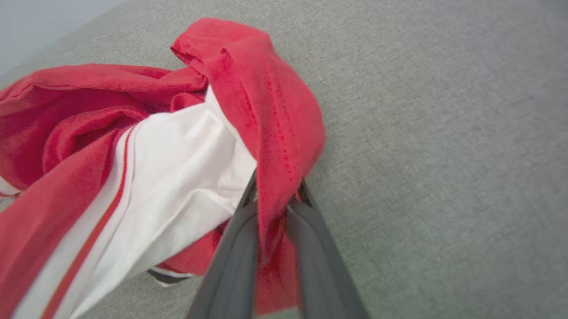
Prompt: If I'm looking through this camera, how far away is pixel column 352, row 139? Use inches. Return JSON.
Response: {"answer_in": 5.7}

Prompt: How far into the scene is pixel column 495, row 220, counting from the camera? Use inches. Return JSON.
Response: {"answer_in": 4.7}

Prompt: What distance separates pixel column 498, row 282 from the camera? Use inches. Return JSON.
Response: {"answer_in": 4.3}

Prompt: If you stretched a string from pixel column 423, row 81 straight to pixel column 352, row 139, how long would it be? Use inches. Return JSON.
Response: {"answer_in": 2.4}

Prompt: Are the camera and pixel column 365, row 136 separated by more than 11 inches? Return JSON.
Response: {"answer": false}

